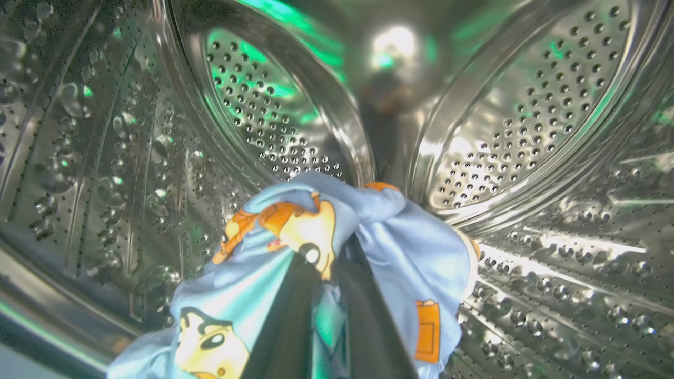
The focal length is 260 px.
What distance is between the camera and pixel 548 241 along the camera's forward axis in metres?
0.273

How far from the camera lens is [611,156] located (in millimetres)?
242

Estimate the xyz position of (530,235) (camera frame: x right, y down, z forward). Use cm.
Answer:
(22.7, 6.1, 29.2)

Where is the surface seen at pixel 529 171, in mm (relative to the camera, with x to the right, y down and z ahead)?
(228, -13, 295)

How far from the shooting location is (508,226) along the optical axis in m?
0.316

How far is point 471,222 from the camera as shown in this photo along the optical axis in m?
0.336

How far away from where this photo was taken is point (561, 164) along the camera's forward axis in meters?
0.278

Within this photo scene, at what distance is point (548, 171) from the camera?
287mm

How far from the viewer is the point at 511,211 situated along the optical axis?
0.315 m

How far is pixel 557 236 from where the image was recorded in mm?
269

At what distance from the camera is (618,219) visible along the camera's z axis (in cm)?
23.1
